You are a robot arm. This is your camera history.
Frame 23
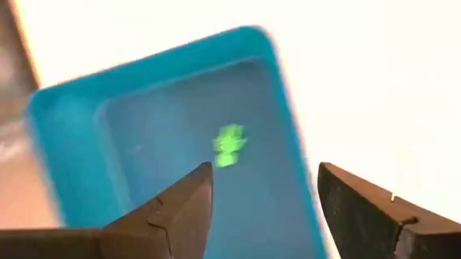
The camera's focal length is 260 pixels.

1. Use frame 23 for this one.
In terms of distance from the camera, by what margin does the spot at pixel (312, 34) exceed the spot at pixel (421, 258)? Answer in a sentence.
Behind the spot at pixel (421, 258), at a greater camera distance, sits the spot at pixel (312, 34), by 16.4 centimeters.
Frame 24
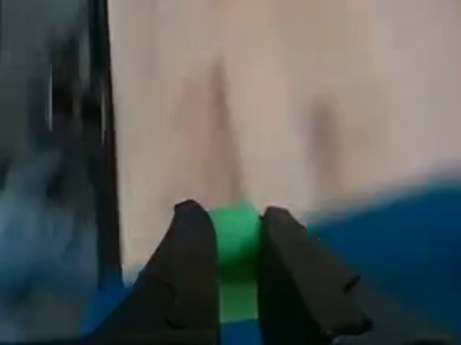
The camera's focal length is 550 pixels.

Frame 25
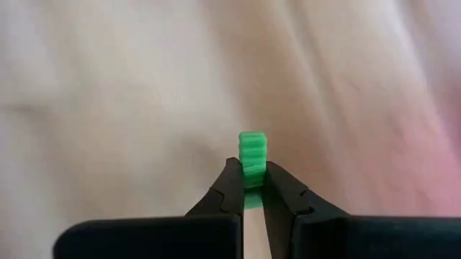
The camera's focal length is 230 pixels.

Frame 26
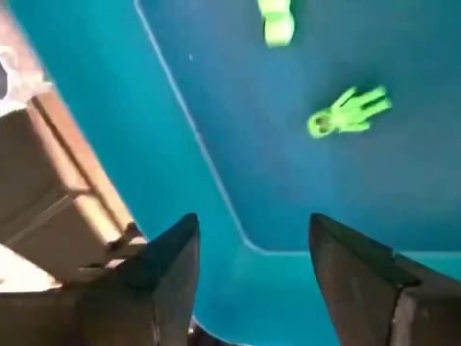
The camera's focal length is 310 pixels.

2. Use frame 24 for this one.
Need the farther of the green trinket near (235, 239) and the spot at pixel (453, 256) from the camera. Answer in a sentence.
Checking the green trinket near (235, 239) against the spot at pixel (453, 256), the farther from the camera turns out to be the spot at pixel (453, 256).
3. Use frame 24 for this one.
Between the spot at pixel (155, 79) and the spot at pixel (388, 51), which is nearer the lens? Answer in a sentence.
Between the spot at pixel (388, 51) and the spot at pixel (155, 79), the one closer to the camera is the spot at pixel (388, 51).
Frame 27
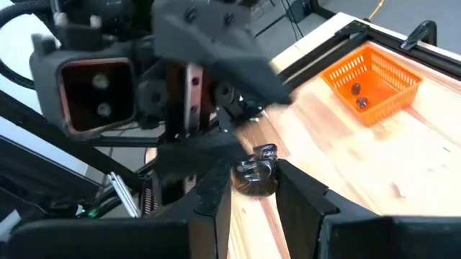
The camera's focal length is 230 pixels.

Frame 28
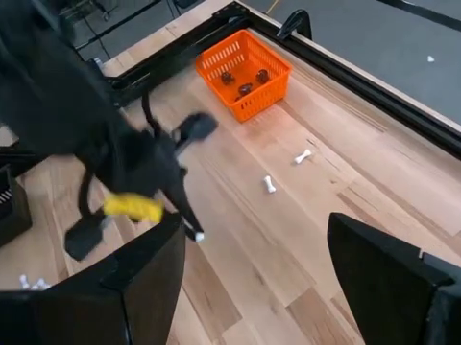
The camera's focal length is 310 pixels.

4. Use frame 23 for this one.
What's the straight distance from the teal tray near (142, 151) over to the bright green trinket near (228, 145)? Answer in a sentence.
Going straight from the teal tray near (142, 151) to the bright green trinket near (228, 145) covers 8.3 centimeters.
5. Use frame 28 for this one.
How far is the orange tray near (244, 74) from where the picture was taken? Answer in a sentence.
Looking through the camera, the orange tray near (244, 74) is about 56.0 centimeters away.
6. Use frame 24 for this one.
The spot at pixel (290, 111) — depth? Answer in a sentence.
The depth at the spot at pixel (290, 111) is 29.5 centimeters.
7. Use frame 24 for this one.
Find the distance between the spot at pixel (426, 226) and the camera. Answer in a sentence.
The estimated depth of the spot at pixel (426, 226) from the camera is 19.7 centimeters.
